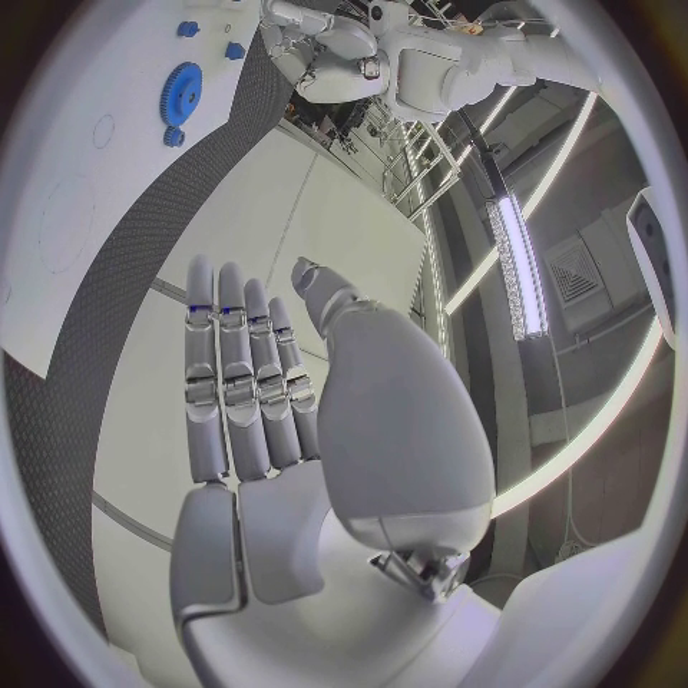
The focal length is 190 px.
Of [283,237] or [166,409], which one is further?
[283,237]

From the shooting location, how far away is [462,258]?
2369 mm

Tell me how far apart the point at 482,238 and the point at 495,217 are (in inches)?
98.03

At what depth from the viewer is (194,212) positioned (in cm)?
27.6

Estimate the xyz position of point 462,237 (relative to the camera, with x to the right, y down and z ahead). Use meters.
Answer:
(1.880, -1.287, 2.390)

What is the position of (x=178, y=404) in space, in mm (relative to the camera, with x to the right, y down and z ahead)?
(-742, 228, 707)

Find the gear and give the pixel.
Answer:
(182, 91)

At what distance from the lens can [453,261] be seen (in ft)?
8.101

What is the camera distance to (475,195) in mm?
2257

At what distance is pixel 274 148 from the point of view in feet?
3.027

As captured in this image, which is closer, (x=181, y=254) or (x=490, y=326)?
(x=181, y=254)

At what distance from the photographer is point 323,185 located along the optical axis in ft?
3.495

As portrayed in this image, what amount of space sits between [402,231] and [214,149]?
1.300 meters

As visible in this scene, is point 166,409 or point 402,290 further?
point 402,290

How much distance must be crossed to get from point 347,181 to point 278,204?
462 millimetres

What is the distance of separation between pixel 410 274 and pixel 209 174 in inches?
53.95

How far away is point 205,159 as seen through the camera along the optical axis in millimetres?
224

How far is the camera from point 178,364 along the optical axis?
0.704m
